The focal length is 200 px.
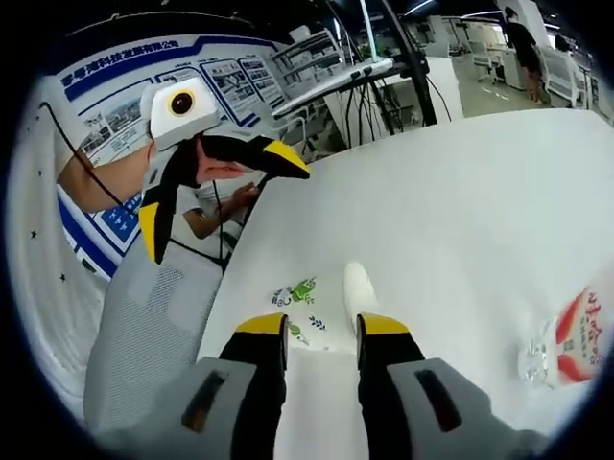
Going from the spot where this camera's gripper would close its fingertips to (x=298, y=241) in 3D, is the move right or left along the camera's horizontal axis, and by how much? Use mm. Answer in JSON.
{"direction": "left", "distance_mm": 38}

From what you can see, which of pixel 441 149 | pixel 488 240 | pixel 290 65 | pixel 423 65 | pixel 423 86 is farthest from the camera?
pixel 290 65

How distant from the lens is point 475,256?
146 mm

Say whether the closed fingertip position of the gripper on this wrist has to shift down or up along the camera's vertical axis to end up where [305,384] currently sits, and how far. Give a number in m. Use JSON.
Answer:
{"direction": "down", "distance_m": 0.089}

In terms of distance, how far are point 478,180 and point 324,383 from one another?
285 millimetres

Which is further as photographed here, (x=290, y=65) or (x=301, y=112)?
(x=290, y=65)

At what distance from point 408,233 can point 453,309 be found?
0.319 feet

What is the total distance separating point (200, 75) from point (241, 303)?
2.662m

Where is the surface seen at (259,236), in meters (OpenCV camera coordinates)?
(-0.100, 0.022, 0.334)

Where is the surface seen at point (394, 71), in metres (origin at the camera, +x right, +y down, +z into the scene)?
(0.152, -0.304, 0.296)

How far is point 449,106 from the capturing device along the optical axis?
1250 mm

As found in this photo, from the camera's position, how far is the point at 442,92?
3.841 ft

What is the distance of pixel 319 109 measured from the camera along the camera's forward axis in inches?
74.95

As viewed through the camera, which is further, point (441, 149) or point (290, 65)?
point (290, 65)

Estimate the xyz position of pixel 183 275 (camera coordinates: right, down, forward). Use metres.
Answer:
(-0.215, 0.083, 0.263)

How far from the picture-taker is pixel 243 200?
0.787m

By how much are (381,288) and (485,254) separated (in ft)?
0.360

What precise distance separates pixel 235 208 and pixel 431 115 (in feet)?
2.543

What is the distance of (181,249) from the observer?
276 mm

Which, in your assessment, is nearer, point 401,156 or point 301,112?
point 401,156

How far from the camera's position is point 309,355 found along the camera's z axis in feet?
0.523

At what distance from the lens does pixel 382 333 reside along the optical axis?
0.278 feet

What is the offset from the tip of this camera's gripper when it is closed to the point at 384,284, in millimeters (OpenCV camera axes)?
(51, 2, 51)

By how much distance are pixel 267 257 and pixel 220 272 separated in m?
0.102

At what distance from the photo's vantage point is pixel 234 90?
2.139 meters

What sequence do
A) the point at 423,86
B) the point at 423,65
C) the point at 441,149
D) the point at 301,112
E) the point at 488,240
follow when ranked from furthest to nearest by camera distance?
the point at 301,112, the point at 423,86, the point at 423,65, the point at 441,149, the point at 488,240

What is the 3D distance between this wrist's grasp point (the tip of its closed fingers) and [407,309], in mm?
71
